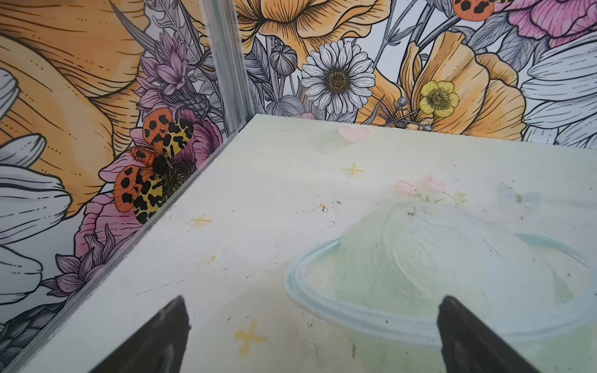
> How far away does the spot at (512,52) sit from the point where this was shot?
A. 68.1 cm B. 32.3 cm
B. 32.3 cm
> How far back from the lens is the spot at (421,205)?
A. 20.0 cm B. 14.0 cm C. 28.6 cm D. 9.8 cm
C. 28.6 cm
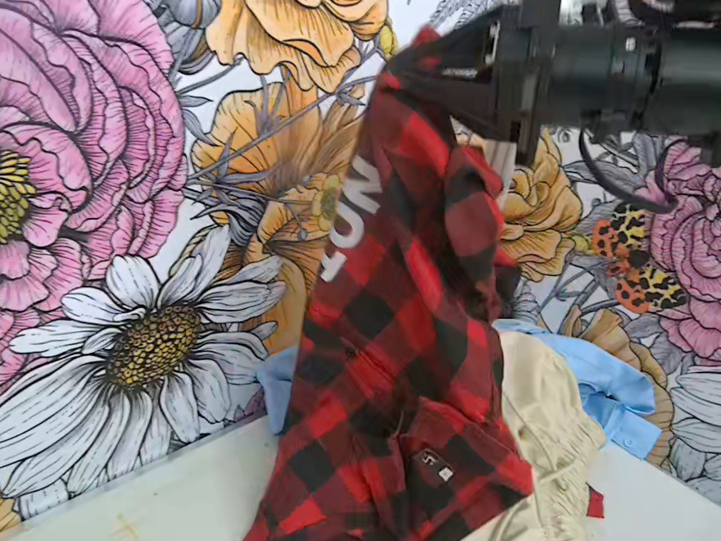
> How far away does the spot at (415,27) sit from the point where this was shot?
A. 100.6 cm B. 223.4 cm C. 149.9 cm D. 67.5 cm
D. 67.5 cm
> How far back from the lens is the spot at (242,431)?
A. 45.1 cm B. 65.7 cm C. 95.6 cm
B. 65.7 cm
